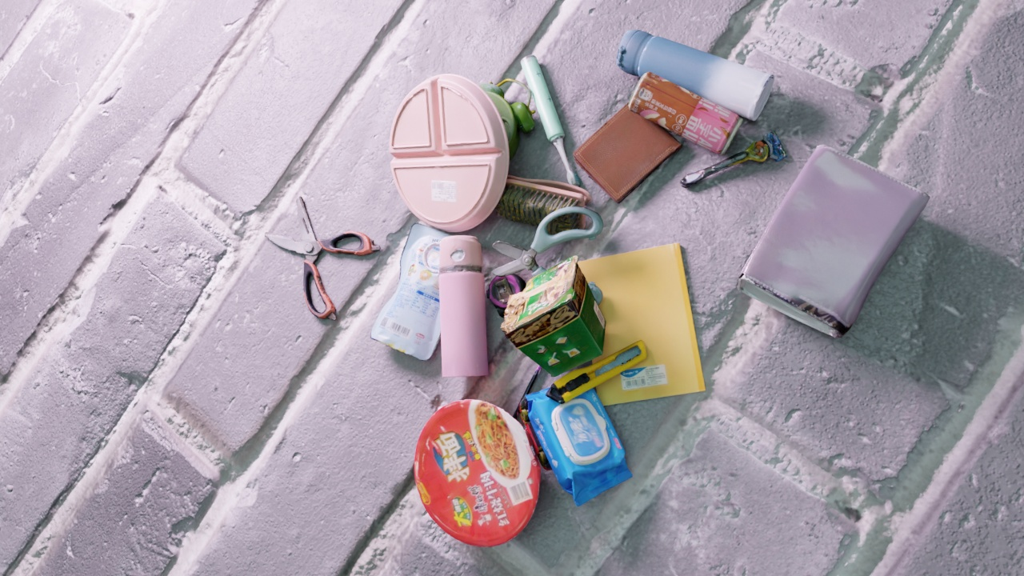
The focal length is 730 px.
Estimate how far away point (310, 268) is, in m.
1.170
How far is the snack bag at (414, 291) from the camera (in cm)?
109.6
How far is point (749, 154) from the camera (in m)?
0.989
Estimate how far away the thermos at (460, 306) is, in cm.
104.2
